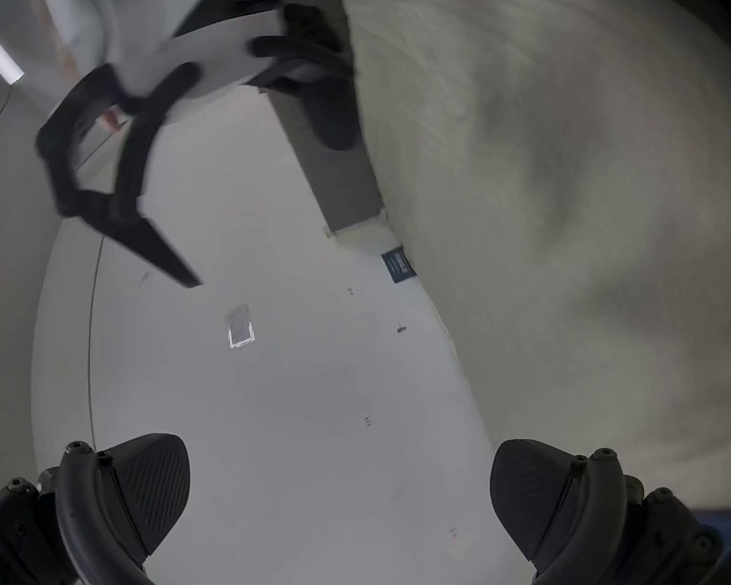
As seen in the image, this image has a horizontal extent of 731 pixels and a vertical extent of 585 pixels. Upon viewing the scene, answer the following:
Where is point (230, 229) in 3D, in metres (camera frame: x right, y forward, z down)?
(-0.886, 1.609, -0.428)

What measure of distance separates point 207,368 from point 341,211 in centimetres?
109.9

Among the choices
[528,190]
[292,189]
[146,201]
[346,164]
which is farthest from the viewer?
[146,201]

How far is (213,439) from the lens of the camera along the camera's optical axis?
1111 millimetres

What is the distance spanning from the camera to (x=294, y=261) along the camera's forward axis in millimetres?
1434

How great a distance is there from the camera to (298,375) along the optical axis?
1200mm

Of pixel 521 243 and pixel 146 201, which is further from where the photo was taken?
pixel 146 201

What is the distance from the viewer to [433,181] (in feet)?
2.08

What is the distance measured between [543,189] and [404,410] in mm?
1012

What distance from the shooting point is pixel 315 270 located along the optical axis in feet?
4.58

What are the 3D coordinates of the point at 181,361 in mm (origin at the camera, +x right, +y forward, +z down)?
(-1075, 1302, 397)

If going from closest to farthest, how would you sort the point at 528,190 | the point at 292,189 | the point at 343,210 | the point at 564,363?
the point at 528,190 < the point at 564,363 < the point at 343,210 < the point at 292,189

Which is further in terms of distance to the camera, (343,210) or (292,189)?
(292,189)

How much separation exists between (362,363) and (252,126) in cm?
235.0

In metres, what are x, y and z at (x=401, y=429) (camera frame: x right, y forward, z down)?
(0.162, 1.054, 0.583)

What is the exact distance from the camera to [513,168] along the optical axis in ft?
1.16

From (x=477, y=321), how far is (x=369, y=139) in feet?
2.30

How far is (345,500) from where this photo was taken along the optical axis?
0.95 meters

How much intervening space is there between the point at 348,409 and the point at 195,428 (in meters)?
0.87

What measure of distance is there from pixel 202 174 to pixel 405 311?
2.08 meters

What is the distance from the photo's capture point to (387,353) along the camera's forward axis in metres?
1.19

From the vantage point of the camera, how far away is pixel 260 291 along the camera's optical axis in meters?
1.40
